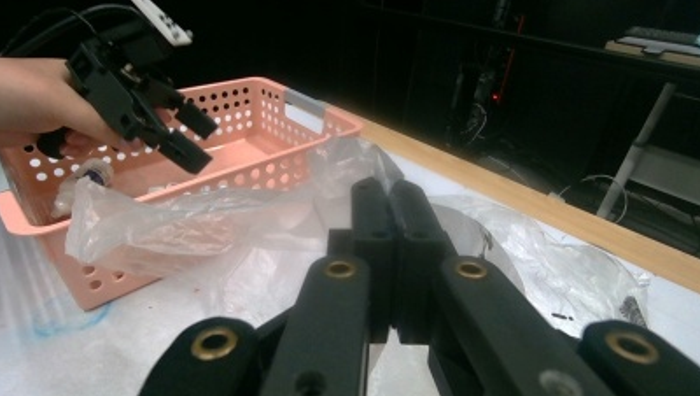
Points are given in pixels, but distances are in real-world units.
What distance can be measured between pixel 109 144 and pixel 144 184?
0.105 m

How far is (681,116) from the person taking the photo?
1.275 meters

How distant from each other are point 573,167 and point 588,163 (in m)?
0.077

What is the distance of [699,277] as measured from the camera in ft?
1.181

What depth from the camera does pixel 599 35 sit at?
158.3cm

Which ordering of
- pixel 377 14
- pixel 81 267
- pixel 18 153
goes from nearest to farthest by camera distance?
pixel 81 267, pixel 18 153, pixel 377 14

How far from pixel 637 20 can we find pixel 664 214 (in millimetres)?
761

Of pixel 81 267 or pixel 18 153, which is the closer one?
pixel 81 267

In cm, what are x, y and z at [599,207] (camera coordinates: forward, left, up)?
(148.1, -98.3, -3.8)

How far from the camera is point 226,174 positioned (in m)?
0.298

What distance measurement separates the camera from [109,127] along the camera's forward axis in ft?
0.999

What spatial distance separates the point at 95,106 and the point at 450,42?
1455 mm

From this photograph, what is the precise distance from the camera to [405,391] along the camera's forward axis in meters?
0.237

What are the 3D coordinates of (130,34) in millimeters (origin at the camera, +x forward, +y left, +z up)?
(297, 172, 128)

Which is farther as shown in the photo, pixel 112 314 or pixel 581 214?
pixel 581 214

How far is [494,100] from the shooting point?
1.920 m

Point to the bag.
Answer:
(160, 225)

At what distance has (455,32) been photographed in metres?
1.122
